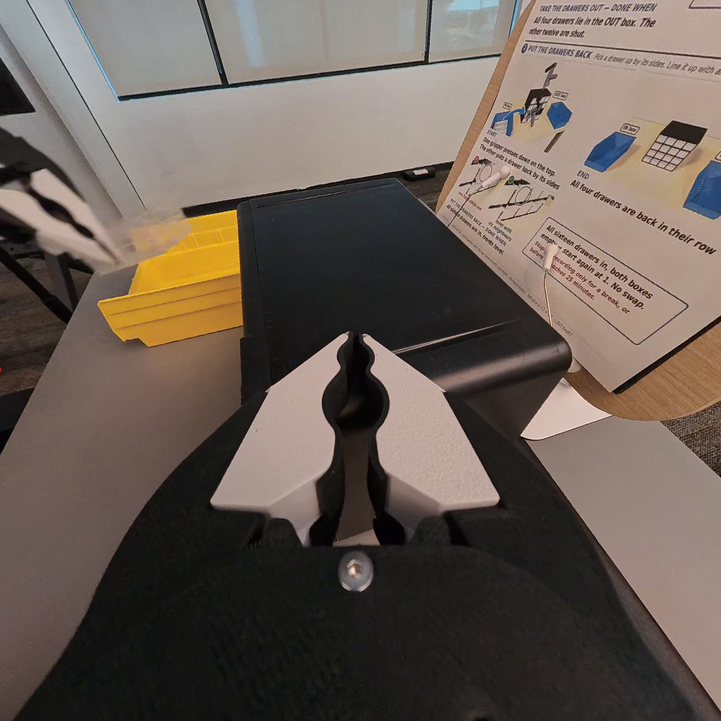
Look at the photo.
the smooth black cabinet at (374,265) range from camera (cm)	20.5
depth to pixel (456,455) (cm)	7.5
range the smooth black cabinet at (374,265) to pixel (235,348) (cm)	33.2
farther of pixel (403,323) and pixel (419,79)	pixel (419,79)
pixel (14,241) distance from viewpoint (cm)	32.4
pixel (235,348) camera distance (cm)	46.4
farther from camera (pixel (112,444) vs pixel (476,51))	pixel (476,51)
